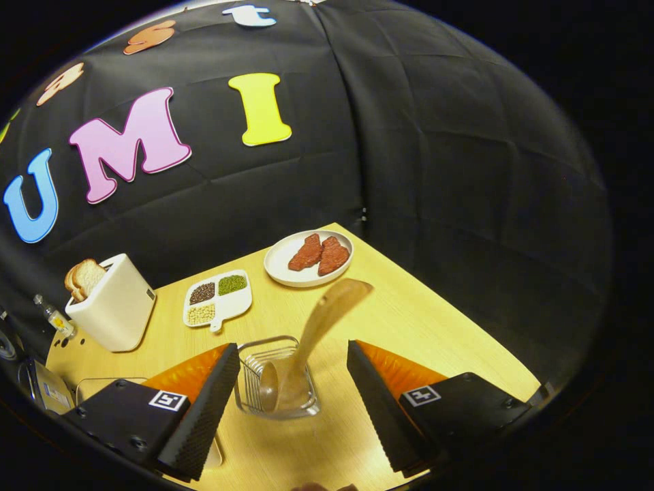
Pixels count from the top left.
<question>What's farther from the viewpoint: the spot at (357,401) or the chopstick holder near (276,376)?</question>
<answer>The spot at (357,401) is farther.</answer>
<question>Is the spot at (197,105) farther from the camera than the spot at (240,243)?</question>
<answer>no</answer>
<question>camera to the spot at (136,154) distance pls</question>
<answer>378 millimeters, roughly.</answer>
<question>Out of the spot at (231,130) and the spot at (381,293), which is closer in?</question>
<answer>It looks like the spot at (381,293) is nearer.</answer>
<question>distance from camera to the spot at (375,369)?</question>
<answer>I'd say 100 millimeters.</answer>
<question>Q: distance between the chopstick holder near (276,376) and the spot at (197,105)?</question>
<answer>I'd say 723 millimeters.</answer>
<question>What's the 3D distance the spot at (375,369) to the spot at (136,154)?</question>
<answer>Approximately 707 millimeters.</answer>
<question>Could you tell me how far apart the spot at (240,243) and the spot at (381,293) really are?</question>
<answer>approx 488 millimeters</answer>
